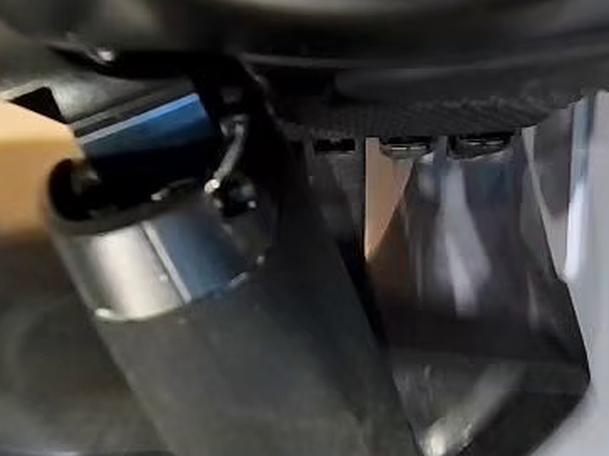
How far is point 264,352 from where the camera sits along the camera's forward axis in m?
0.06

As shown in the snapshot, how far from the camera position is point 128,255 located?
0.06 m

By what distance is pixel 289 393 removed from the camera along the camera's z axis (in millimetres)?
61

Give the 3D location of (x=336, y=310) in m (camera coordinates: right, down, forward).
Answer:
(0.004, 0.011, 0.066)

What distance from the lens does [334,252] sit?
0.230 feet

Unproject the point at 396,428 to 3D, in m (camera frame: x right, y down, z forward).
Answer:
(0.014, 0.029, 0.071)

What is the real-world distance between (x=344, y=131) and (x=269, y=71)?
17 mm

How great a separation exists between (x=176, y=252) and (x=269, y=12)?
2.5 centimetres

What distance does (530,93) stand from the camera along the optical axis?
62mm

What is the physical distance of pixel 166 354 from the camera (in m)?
0.06

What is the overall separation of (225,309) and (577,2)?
0.05 m

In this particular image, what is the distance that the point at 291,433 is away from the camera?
0.06m

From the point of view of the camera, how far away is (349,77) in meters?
0.06

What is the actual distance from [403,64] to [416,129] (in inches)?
0.74

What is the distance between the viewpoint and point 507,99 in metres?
0.06

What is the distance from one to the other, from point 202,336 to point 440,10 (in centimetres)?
4.2

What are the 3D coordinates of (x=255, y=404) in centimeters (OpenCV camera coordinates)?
(-0.6, 2.2, 6.1)
